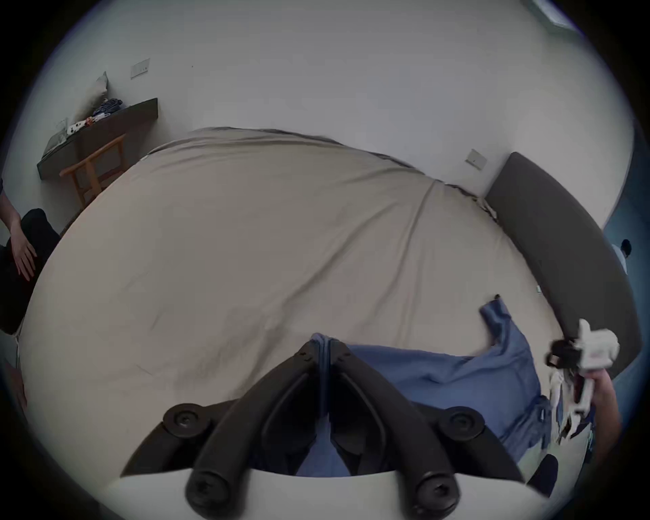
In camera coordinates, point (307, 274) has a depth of 0.308 meters.
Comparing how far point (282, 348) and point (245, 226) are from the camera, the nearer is point (282, 348).
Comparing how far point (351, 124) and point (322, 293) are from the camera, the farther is point (351, 124).
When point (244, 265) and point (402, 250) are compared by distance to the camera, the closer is point (244, 265).
